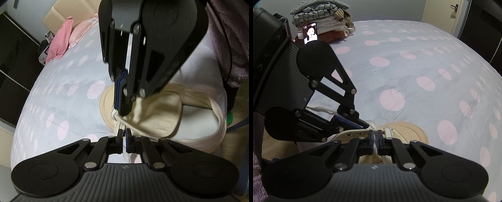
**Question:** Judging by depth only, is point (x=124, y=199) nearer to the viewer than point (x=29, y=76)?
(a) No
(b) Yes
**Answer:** b

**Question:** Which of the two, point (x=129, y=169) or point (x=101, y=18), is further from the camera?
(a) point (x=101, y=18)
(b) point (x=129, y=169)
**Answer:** a

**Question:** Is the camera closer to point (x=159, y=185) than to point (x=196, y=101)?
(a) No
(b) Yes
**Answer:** b

